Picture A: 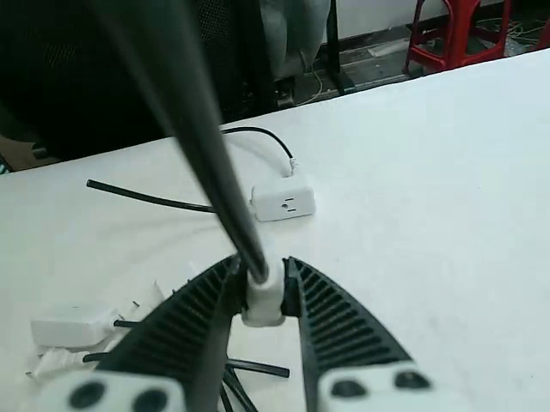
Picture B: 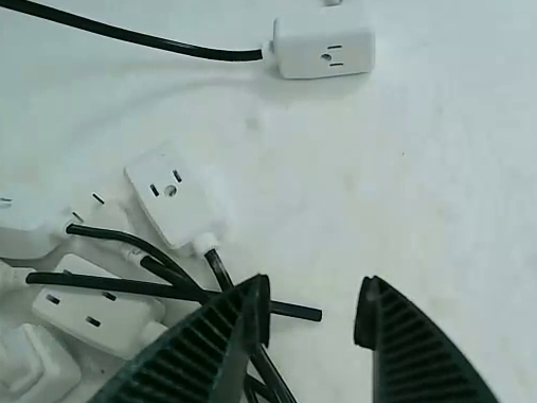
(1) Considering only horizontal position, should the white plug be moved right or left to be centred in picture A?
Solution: right
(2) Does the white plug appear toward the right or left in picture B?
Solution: left
